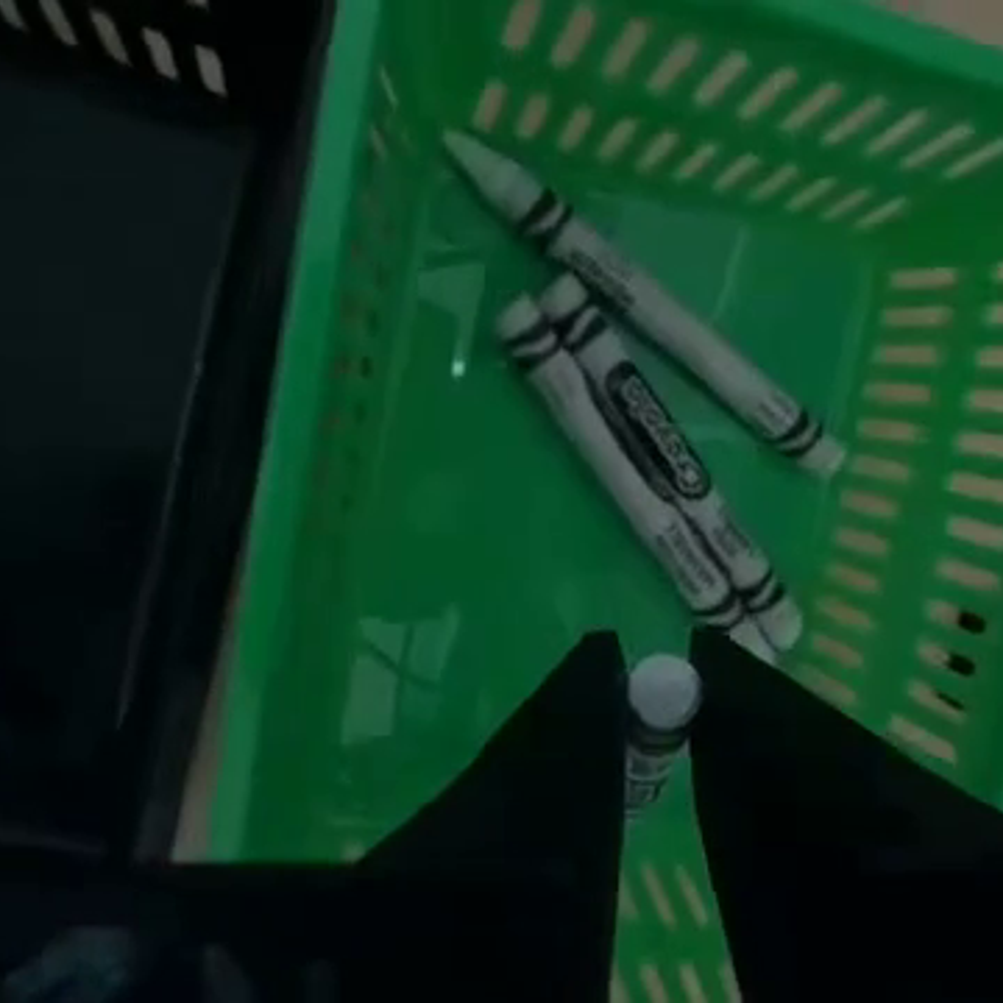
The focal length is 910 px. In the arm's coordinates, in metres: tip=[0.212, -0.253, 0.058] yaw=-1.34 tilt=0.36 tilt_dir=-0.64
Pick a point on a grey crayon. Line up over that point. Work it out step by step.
Grey crayon: pixel (656, 714)
Going straight down, the gripper lands at: (543, 572)
Error right in the picture ≈ -0.007 m (measured parallel to the ground, though from here the point appears right of the landing spot)
Error up in the picture ≈ 0.001 m
Picture right, in the arm's axes = (cos(yaw), sin(yaw)) = (cos(-1.34), sin(-1.34)) = (0.229, -0.973)
Picture up, in the arm's axes = (-sin(yaw), cos(yaw)) = (0.973, 0.229)
Move = error right × picture right + error up × picture up = -0.007 × (0.229, -0.973) + 0.001 × (0.973, 0.229) = (-0.001, 0.007) m
New position = tip + move = (0.212, -0.253) + (-0.001, 0.007) = (0.211, -0.246) m
Distance to move = √((-0.001)² + 0.007²) = 0.007 m
Lined up to begin with (within 0.02 m)? 0.007 < 0.02, so yes
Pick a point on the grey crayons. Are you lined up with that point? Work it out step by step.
Grey crayons: pixel (642, 444)
Going straight down, the gripper lands at: (543, 572)
Error right in the picture ≈ 0.016 m
Error up in the picture ≈ 0.024 m
Picture right, in the arm's axes = (cos(yaw), sin(yaw)) = (cos(-1.34), sin(-1.34)) = (0.229, -0.973)
Picture up, in the arm's axes = (-sin(yaw), cos(yaw)) = (0.973, 0.229)
Move = error right × picture right + error up × picture up = 0.016 × (0.229, -0.973) + 0.024 × (0.973, 0.229) = (0.027, -0.010) m
New position = tip + move = (0.212, -0.253) + (0.027, -0.010) = (0.239, -0.263) m
Distance to move = √(0.027² + (-0.010)²) = 0.029 m
Lined up (within 0.02 m)? 0.029 ≥ 0.02, so no
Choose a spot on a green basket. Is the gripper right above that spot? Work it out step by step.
Green basket: pixel (993, 363)
Going straight down, the gripper lands at: (543, 572)
Error right in the picture ≈ 0.066 m
Error up in the picture ≈ 0.037 m
Picture right, in the arm's axes = (cos(yaw), sin(yaw)) = (cos(-1.34), sin(-1.34)) = (0.229, -0.973)
Picture up, in the arm's axes = (-sin(yaw), cos(yaw)) = (0.973, 0.229)
Move = error right × picture right + error up × picture up = 0.066 × (0.229, -0.973) + 0.037 × (0.973, 0.229) = (0.051, -0.056) m
New position = tip + move = (0.212, -0.253) + (0.051, -0.056) = (0.263, -0.309) m
Distance to move = √(0.051² + (-0.056)²) = 0.076 m
Lined up (within 0.02 m)? 0.076 ≥ 0.02, so no
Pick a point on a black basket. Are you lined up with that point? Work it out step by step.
Black basket: pixel (20, 419)
Going straight down, the gripper lands at: (543, 572)
Error right in the picture ≈ -0.087 m
Error up in the picture ≈ 0.030 m
Picture right, in the arm's axes = (cos(yaw), sin(yaw)) = (cos(-1.34), sin(-1.34)) = (0.229, -0.973)
Picture up, in the arm's axes = (-sin(yaw), cos(yaw)) = (0.973, 0.229)
Move = error right × picture right + error up × picture up = -0.087 × (0.229, -0.973) + 0.030 × (0.973, 0.229) = (0.009, 0.092) m
New position = tip + move = (0.212, -0.253) + (0.009, 0.092) = (0.221, -0.161) m
Distance to move = √(0.009² + 0.092²) = 0.092 m
Lined up (within 0.02 m)? 0.092 ≥ 0.02, so no
